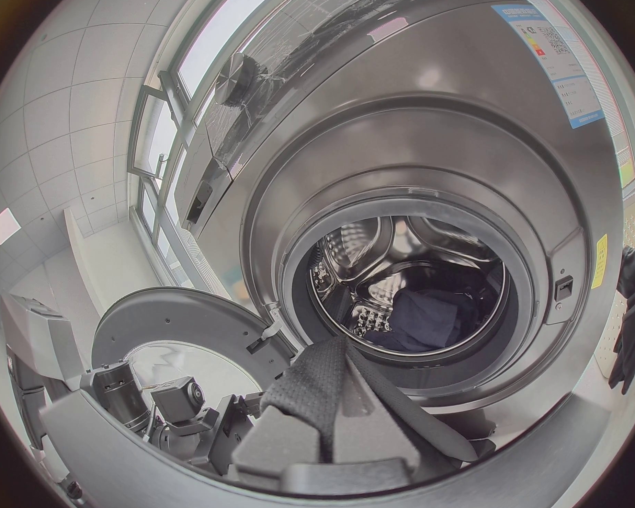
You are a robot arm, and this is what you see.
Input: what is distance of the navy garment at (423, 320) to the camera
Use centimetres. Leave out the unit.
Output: 30.8
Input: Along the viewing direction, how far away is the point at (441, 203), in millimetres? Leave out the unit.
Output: 112
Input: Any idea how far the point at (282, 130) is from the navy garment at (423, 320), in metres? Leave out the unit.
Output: 0.382
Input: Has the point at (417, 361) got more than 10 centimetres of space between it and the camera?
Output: Yep
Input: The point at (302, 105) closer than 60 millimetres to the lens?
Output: Nope
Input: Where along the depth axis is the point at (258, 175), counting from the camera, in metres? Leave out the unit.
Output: 0.176
